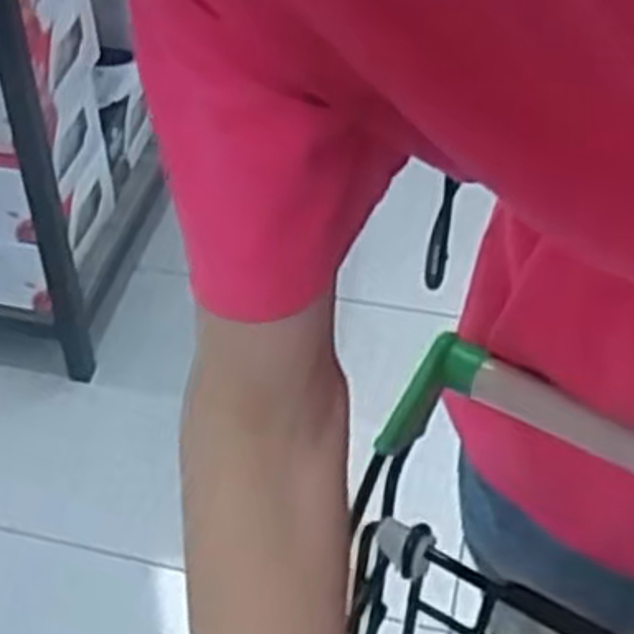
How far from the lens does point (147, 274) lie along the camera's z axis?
2000mm

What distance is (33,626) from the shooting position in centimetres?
149.5

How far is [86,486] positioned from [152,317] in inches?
13.56

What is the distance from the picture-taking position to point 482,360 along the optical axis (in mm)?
645

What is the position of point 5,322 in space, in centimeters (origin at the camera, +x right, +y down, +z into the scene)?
(-50.4, 1.0, 173.6)

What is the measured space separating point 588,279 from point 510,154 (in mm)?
166

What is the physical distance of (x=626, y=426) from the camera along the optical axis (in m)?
0.610

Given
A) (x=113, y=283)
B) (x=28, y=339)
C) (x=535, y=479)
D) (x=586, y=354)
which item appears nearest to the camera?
(x=586, y=354)

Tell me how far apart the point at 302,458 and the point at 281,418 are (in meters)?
0.020

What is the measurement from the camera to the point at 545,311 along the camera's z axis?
58.7 centimetres

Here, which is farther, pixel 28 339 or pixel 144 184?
pixel 144 184

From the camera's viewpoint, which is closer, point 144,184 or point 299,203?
point 299,203

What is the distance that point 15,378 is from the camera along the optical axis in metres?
1.890

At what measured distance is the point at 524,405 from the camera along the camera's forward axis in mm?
638

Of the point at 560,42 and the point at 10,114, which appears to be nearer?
the point at 560,42

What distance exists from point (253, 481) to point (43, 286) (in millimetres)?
1270

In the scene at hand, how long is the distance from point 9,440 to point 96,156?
0.507 metres

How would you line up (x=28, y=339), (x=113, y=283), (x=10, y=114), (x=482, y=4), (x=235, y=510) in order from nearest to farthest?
(x=482, y=4), (x=235, y=510), (x=10, y=114), (x=28, y=339), (x=113, y=283)

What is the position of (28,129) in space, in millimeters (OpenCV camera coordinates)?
(-398, -259, 1470)

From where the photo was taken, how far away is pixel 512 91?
35.6cm

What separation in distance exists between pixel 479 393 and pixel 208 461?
224 mm

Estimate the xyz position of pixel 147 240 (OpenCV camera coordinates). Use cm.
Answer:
(-31.6, -14.3, 201.8)

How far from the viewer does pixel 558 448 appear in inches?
25.90
